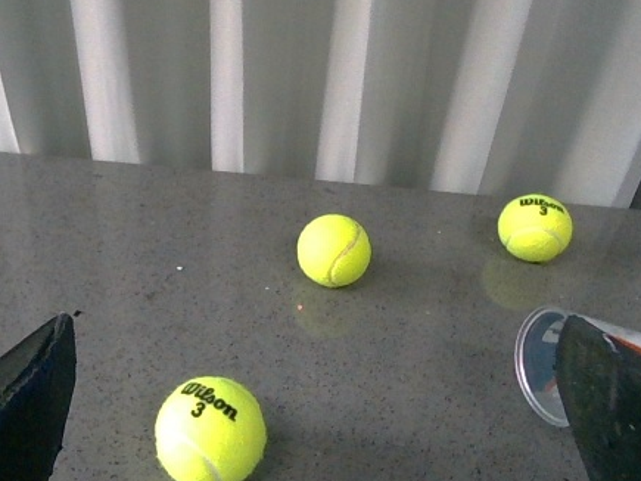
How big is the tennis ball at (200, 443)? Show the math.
Physical size: about 6.6 cm
Edge pixels: (170, 474), (250, 394)
Size in pixels = sqrt((250 - 170)^2 + (474 - 394)^2) = 113 px
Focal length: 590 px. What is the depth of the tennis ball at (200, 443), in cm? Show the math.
Distance = focal length * physical size / size in pixels = 590 * 6.6 / 113 = 34.5 cm
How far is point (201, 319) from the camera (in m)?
0.503
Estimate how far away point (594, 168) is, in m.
0.693
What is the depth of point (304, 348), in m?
0.479
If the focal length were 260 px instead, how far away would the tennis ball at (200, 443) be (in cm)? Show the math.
Distance = focal length * physical size / size in pixels = 260 * 6.6 / 113 = 15.2 cm
